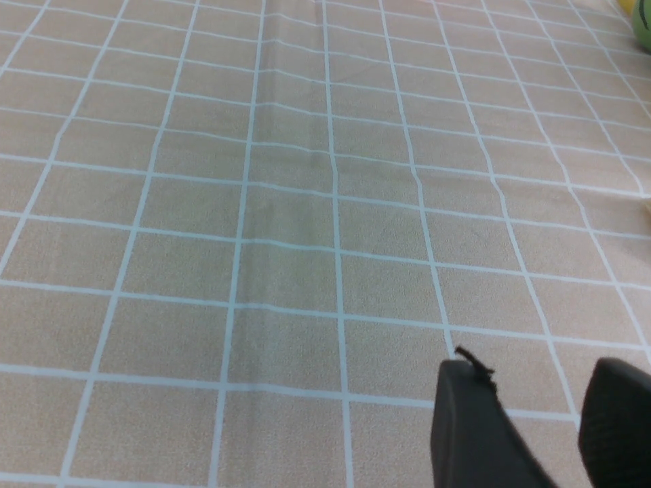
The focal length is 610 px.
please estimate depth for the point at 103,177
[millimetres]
around 296 millimetres
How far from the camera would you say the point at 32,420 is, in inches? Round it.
around 8 inches
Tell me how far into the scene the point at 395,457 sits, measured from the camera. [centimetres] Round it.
around 22 centimetres
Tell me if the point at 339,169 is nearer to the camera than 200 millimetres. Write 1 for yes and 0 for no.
0
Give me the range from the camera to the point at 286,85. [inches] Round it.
around 16 inches
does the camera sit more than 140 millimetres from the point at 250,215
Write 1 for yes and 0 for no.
1
